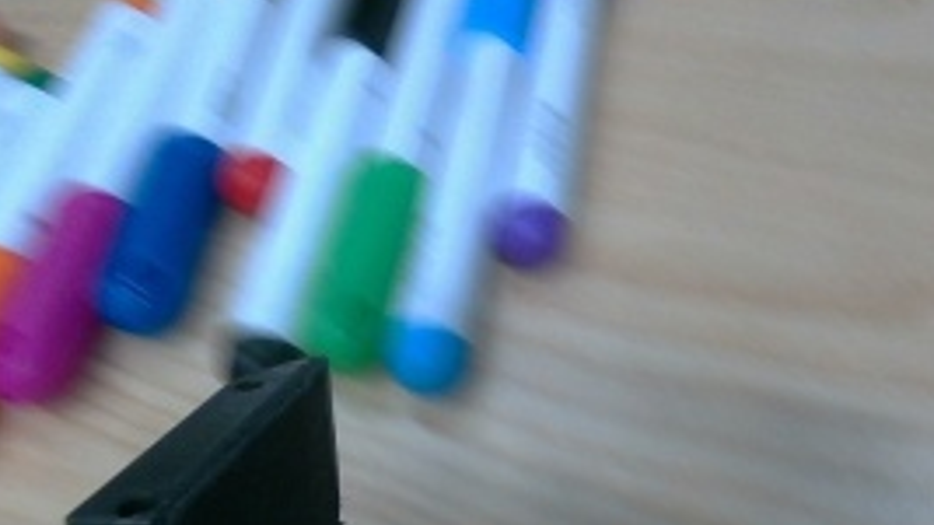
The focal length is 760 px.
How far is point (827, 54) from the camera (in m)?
0.192
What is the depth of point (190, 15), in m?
0.194
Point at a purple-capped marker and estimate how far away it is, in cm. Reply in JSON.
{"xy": [536, 194], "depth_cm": 15.5}
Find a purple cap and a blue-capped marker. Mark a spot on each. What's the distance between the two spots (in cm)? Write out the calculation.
Purple cap: at (50, 323), depth ≈ 14.5 cm
Blue-capped marker: at (428, 351), depth ≈ 13.8 cm
Gap across the image ≈ 7.4 cm
Depth gap = 14.5 - 13.8 = 0.7 cm
Distance = √(gap across the image² + depth gap²) = √(7.4² + 0.7²) = 7.4 cm
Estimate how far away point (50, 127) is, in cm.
17.4
